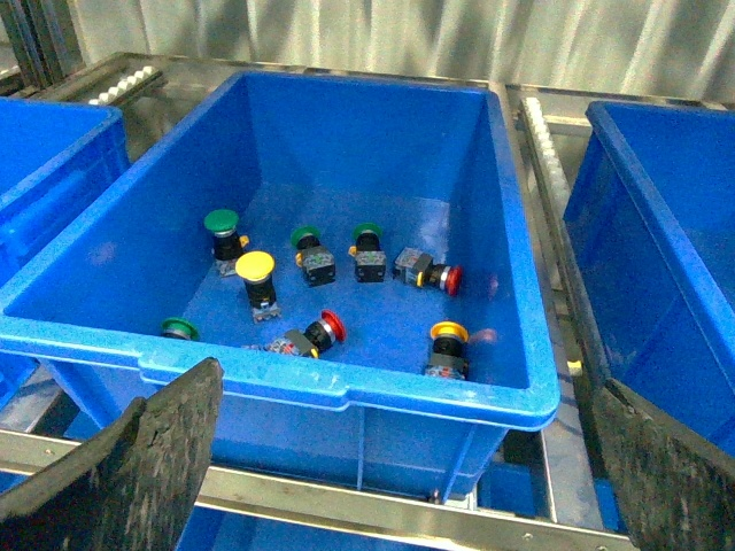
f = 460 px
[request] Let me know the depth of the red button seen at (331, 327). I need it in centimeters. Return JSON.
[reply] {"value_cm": 46.8}
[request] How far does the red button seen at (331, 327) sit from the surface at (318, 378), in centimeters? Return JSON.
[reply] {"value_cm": 22.2}
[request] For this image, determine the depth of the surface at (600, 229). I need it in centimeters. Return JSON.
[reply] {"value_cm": 52.8}
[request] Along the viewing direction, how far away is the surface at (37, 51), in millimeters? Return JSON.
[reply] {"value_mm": 916}
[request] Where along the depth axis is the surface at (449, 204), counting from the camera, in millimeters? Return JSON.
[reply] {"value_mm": 700}
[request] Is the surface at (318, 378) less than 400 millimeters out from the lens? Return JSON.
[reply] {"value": true}
